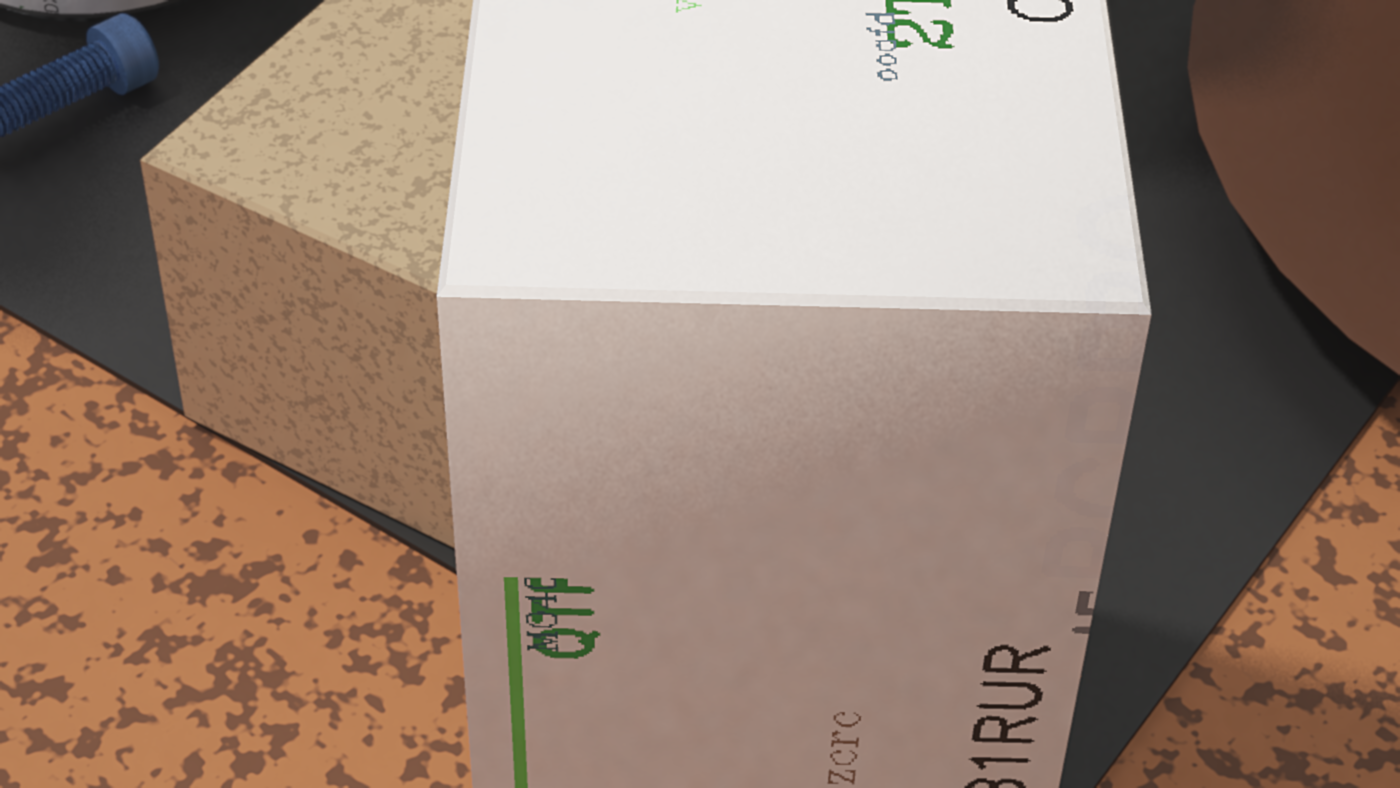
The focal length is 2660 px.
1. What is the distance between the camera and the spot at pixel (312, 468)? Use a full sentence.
Along the camera's viewing axis, the spot at pixel (312, 468) is 15.6 inches out.
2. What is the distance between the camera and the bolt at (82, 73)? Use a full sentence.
Along the camera's viewing axis, the bolt at (82, 73) is 17.7 inches out.
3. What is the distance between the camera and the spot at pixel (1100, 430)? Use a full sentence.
Along the camera's viewing axis, the spot at pixel (1100, 430) is 10.2 inches out.
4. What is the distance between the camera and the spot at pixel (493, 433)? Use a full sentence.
Along the camera's viewing axis, the spot at pixel (493, 433) is 10.3 inches out.
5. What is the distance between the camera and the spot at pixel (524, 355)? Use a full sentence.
Along the camera's viewing axis, the spot at pixel (524, 355) is 10.0 inches out.
